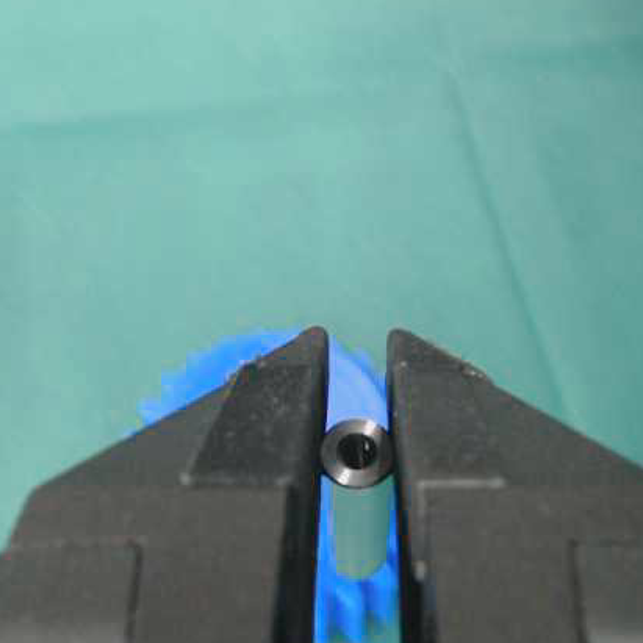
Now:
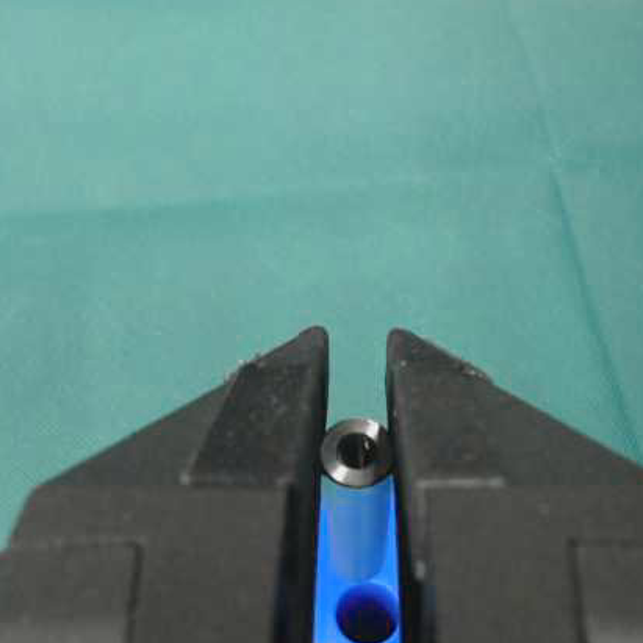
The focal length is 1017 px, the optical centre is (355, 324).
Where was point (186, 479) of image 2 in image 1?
on the gripper
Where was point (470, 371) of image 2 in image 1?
on the gripper
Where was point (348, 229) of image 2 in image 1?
[264, 133]
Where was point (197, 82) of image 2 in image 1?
[120, 9]
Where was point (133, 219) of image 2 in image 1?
[65, 134]
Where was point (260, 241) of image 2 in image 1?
[183, 147]
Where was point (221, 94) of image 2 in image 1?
[142, 19]
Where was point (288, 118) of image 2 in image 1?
[206, 37]
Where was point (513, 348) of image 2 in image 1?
[418, 228]
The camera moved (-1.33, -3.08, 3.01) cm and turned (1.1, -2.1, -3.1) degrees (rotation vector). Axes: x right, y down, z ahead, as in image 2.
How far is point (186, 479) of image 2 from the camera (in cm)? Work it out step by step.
Same point in image 1: it moves with the camera, so can't triangulate
Depth ~ 9.6 cm
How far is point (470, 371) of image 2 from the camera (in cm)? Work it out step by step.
Same point in image 1: it moves with the camera, so can't triangulate
Depth ~ 13.1 cm
